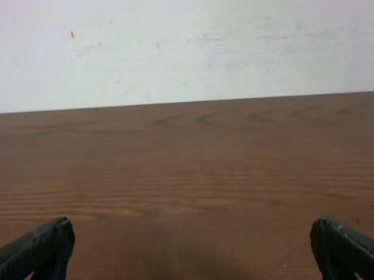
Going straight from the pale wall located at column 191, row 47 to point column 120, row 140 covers 0.250 metres.
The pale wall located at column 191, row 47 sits 0.542 metres from the camera.
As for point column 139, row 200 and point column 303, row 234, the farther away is point column 139, row 200.
